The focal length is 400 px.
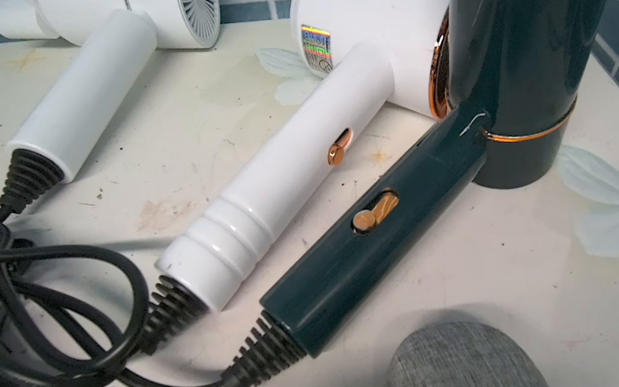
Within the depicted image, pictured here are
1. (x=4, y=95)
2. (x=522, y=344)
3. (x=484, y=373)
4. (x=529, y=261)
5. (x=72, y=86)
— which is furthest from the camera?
(x=4, y=95)

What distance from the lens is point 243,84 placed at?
12.82 inches

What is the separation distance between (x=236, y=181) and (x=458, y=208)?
11.9cm

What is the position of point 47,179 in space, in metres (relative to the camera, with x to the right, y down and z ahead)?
(-0.145, -0.005, 0.258)

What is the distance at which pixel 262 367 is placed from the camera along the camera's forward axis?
0.159m

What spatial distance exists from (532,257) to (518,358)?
0.238 feet

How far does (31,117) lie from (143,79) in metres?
0.095

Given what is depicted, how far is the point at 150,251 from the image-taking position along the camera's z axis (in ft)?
0.746

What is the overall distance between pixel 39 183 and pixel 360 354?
203mm

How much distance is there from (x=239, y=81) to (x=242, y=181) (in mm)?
141

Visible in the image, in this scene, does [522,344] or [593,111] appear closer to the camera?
[522,344]

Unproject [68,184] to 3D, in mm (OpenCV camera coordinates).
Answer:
(-142, -2, 273)

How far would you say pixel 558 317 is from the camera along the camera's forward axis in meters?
0.164

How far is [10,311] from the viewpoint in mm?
175

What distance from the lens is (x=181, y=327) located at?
0.620 feet

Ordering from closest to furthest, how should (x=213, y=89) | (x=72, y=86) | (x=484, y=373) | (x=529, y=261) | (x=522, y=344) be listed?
(x=484, y=373)
(x=522, y=344)
(x=529, y=261)
(x=72, y=86)
(x=213, y=89)

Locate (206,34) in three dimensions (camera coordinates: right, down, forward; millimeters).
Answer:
(-77, -114, 350)

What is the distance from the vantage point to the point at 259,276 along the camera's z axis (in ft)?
0.678

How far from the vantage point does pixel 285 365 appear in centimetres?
16.1

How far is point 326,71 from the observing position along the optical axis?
28.6 centimetres

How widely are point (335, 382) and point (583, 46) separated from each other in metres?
0.170

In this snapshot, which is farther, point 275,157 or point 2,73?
point 2,73

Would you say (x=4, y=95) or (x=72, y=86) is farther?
(x=4, y=95)
